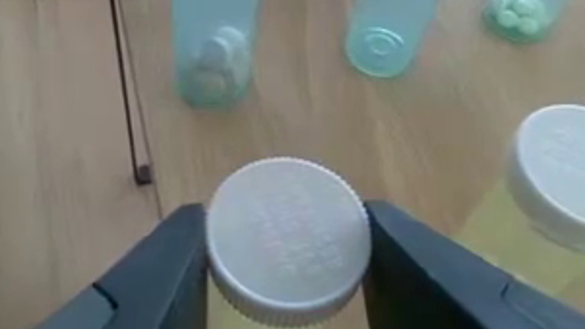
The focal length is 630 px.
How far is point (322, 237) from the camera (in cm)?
9.7
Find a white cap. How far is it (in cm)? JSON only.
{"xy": [285, 215], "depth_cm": 9.9}
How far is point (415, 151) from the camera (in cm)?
18.6
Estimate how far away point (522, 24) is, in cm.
21.2
